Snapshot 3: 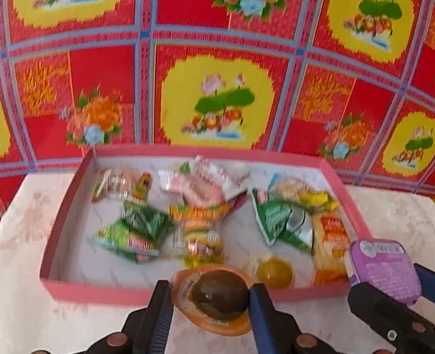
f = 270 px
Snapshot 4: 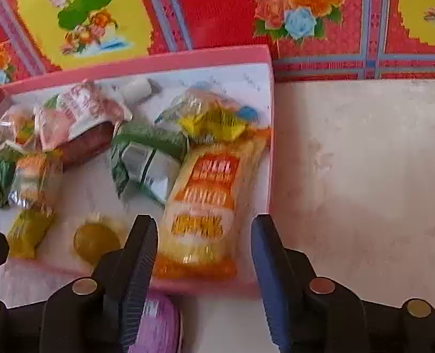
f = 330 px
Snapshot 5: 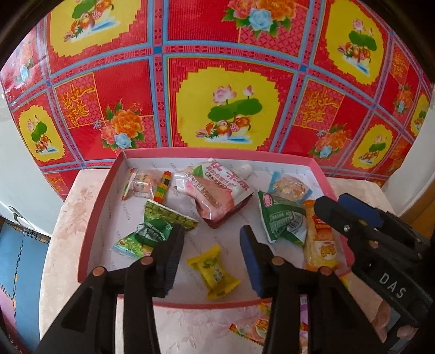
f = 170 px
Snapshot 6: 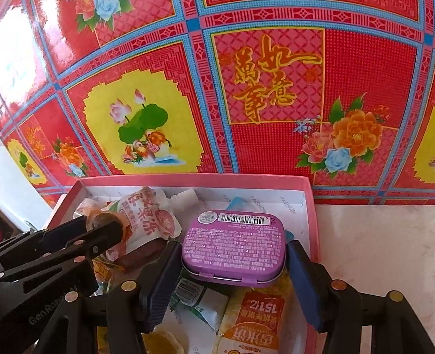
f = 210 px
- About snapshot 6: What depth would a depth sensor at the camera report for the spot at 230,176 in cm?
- Approx. 17.8 cm
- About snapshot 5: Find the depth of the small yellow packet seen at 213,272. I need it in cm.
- Approx. 12.5 cm
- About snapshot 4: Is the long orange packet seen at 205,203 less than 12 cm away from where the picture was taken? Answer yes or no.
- No
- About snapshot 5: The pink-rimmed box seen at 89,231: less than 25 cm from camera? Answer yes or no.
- Yes
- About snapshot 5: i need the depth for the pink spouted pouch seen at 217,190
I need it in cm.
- Approx. 16.5 cm
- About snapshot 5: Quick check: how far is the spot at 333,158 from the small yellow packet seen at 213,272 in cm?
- Approx. 25.3 cm
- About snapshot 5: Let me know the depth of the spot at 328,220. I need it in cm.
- Approx. 10.2 cm
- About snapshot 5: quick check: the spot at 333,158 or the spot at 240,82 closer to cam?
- The spot at 240,82
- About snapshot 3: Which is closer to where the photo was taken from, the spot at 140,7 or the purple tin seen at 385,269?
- The purple tin seen at 385,269
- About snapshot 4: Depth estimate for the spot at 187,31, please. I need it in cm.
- Approx. 22.3 cm
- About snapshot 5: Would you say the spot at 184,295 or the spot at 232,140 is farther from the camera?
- The spot at 232,140
